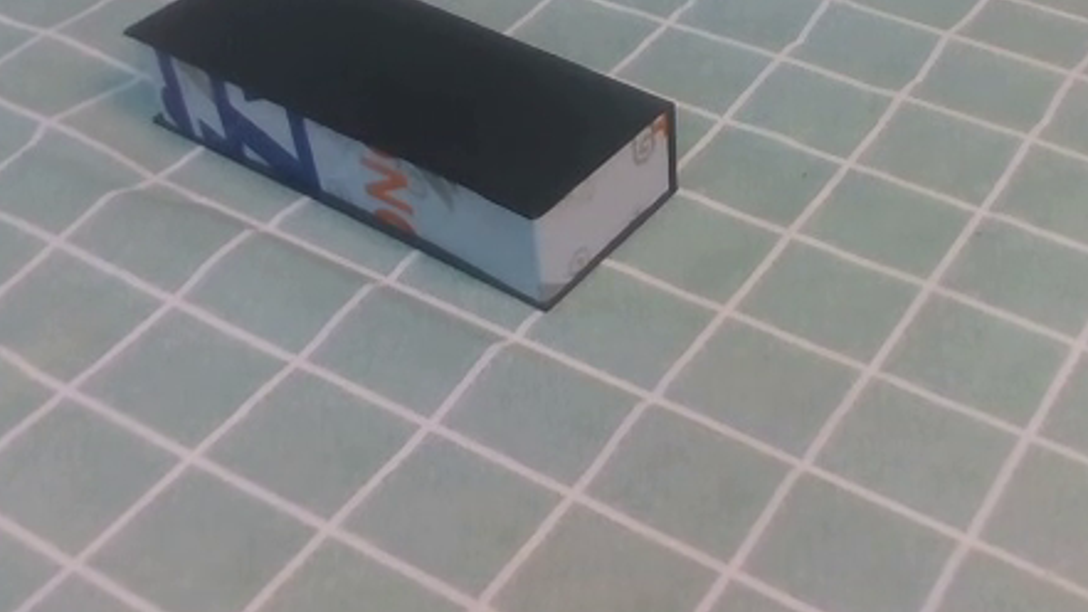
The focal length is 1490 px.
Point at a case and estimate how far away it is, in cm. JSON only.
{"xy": [405, 117], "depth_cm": 47.2}
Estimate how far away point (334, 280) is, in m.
0.477
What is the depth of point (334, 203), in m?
0.497
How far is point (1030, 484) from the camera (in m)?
0.414
